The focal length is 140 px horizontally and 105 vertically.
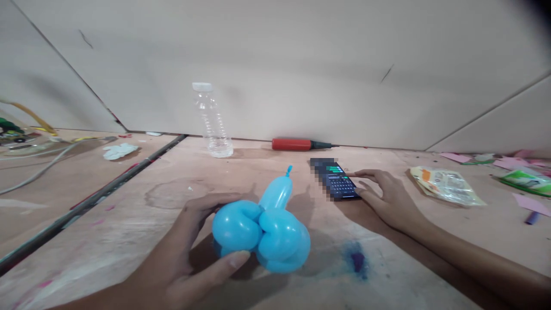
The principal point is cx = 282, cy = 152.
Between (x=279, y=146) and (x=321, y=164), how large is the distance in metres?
0.144

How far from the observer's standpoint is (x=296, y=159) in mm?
407

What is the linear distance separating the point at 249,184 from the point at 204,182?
9.5 centimetres

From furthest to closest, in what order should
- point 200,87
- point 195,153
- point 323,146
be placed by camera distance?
point 323,146, point 195,153, point 200,87

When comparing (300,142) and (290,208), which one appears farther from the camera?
(300,142)

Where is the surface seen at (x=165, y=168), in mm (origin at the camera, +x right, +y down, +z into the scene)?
(-273, 48, 324)

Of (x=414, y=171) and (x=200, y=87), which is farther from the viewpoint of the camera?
(x=414, y=171)

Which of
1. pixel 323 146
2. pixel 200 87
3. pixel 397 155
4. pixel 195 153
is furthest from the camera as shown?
pixel 397 155

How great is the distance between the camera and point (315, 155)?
1.429 feet

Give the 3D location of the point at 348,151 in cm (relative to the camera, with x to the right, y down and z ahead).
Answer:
(23.0, -0.6, 48.8)

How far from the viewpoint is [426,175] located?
1.272ft

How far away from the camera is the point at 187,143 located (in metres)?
0.429

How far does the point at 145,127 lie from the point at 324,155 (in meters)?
0.569

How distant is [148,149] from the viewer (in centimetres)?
38.1

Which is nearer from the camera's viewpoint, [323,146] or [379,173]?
[379,173]

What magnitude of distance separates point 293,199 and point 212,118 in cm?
28.7

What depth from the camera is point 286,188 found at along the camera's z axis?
21.8cm

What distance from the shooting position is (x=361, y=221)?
0.844 ft

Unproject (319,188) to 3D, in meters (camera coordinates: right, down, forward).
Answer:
(0.085, 0.109, 0.323)

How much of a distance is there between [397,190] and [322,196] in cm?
13.5

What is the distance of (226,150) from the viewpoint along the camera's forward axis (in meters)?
0.376

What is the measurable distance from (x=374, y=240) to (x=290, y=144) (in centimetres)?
32.8

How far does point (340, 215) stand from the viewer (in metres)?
0.263
